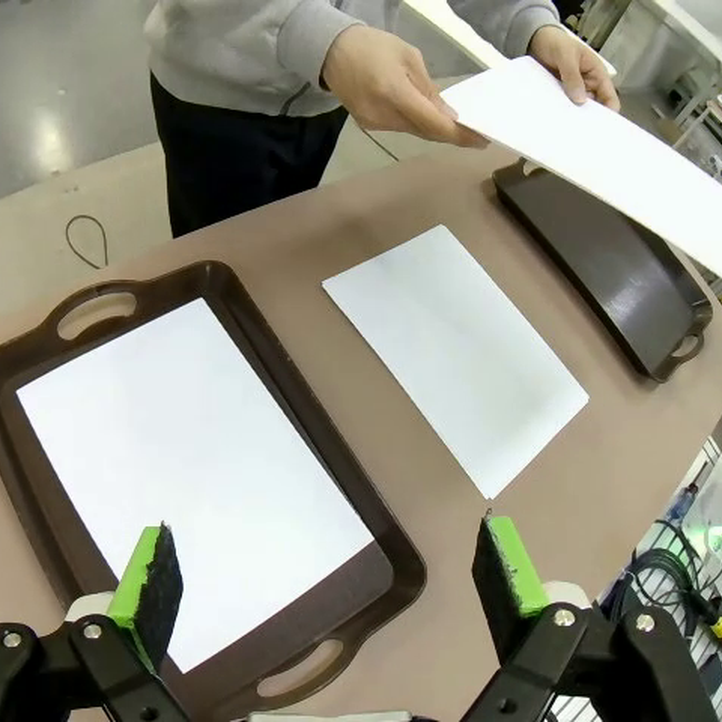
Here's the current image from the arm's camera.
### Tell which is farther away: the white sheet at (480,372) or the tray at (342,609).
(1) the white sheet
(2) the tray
1

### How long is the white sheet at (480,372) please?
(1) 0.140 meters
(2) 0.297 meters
2

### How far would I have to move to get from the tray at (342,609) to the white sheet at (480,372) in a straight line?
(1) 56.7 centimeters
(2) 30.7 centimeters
2

